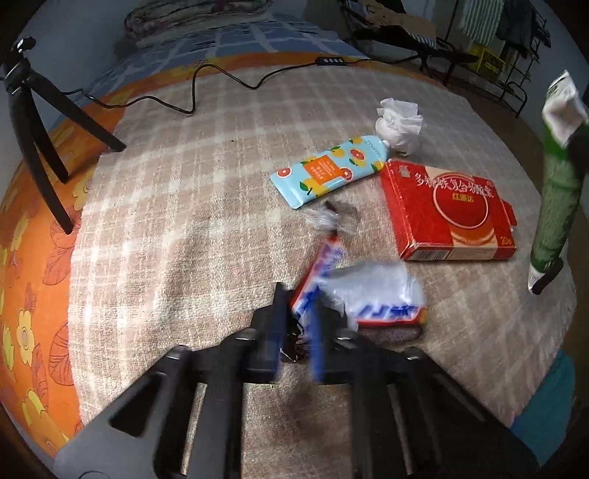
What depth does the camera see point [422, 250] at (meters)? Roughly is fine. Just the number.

0.13

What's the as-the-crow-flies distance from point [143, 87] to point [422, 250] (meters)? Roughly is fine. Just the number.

0.48

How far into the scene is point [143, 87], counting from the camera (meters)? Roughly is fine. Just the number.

0.28

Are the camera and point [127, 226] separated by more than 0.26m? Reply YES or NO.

NO

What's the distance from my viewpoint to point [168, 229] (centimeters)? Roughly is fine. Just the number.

14

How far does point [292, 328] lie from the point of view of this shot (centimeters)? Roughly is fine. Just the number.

10

